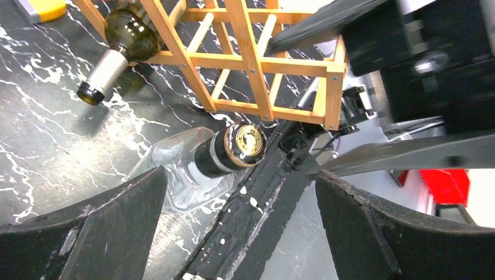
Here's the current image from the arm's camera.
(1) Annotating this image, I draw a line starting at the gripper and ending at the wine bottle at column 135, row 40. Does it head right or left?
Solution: left
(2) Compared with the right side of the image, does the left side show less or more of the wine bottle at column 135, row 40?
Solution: more
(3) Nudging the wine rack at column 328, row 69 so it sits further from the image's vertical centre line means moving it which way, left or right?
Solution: right
